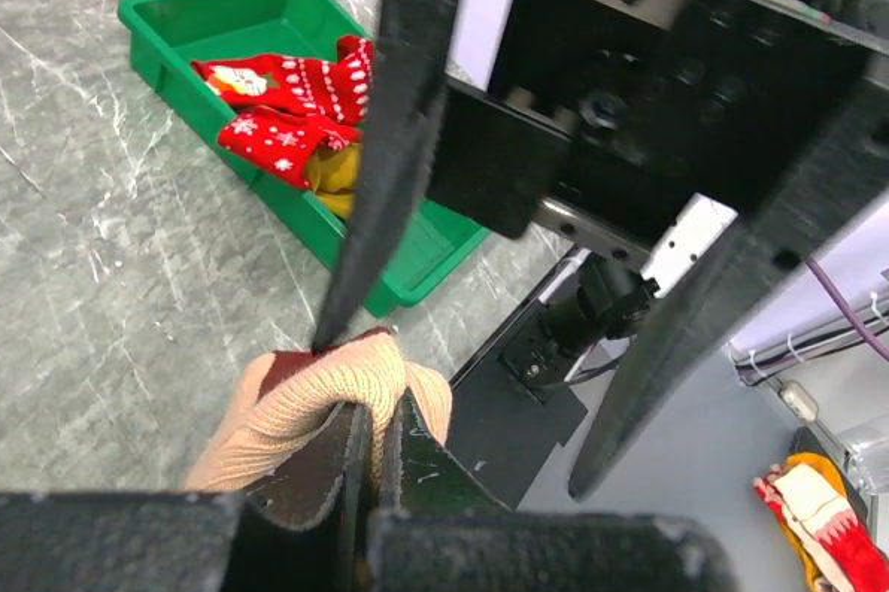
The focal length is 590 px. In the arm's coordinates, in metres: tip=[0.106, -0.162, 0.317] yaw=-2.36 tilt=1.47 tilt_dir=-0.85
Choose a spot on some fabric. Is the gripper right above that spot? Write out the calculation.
Fabric: pixel (287, 392)
Spot straight below the gripper: (172, 573)
Gap right in the image ≈ -0.028 m (measured in the arm's xy plane; from this camera angle, the point appears right of the landing spot)
Gap up in the image ≈ -0.009 m (measured in the arm's xy plane; from this camera angle, the point appears above the landing spot)
Image right, in the arm's axes = (cos(yaw), sin(yaw)) = (cos(-2.36), sin(-2.36)) = (-0.710, -0.704)
Image up, in the arm's axes = (-sin(yaw), cos(yaw)) = (0.704, -0.710)
Move = gap right * image right + gap up * image up = -0.028 * (-0.710, -0.704) + (-0.009) * (0.704, -0.710) = (0.014, 0.026) m
New position = tip + move = (0.106, -0.162) + (0.014, 0.026) = (0.120, -0.136) m
Length of the move = sqrt(0.014^2 + 0.026^2) = 0.030 m
Lined up (within 0.02 m)? 0.030 >= 0.02, so no
